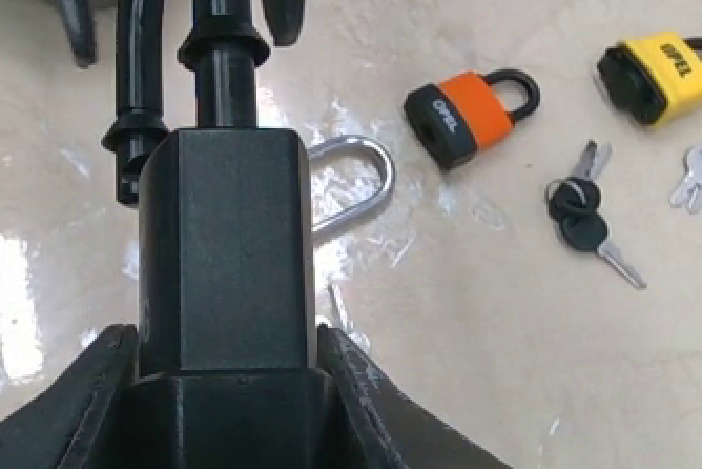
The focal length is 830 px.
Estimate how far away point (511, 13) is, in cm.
48.4
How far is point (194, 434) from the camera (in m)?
0.093
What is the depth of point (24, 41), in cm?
48.8
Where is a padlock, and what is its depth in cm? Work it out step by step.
Pixel: (459, 116)
Edges: (458, 74), (493, 144)
Size in the image = √((493 - 458)² + (144 - 74)²) = 78 px
Real size ≈ 4.3 cm
Distance from the camera = focal length · real size / size in the image = 830 · 4.3 / 78 = 45.8 cm
